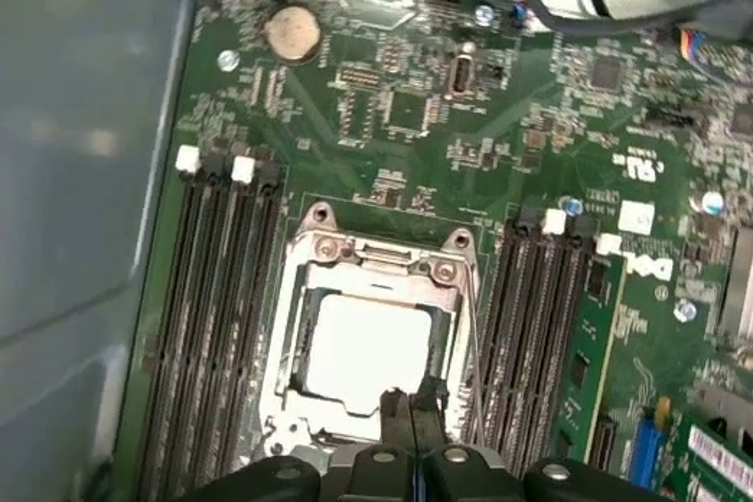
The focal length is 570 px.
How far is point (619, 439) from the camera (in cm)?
22.8
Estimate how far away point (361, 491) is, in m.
0.096
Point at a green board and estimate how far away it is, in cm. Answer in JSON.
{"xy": [407, 116], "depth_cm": 22.6}
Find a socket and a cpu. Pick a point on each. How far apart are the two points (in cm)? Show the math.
Socket: at (378, 257), depth ~ 22.0 cm
Cpu: at (367, 351), depth ~ 21.8 cm
Gap in the image plane ~ 3.6 cm
Depth gap = 22.0 - 21.8 = 0.2 cm
Total distance = sqrt(gap in the image plane**2 + depth gap**2) = sqrt(3.6**2 + 0.2**2) = 3.6 cm
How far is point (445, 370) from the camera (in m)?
0.223
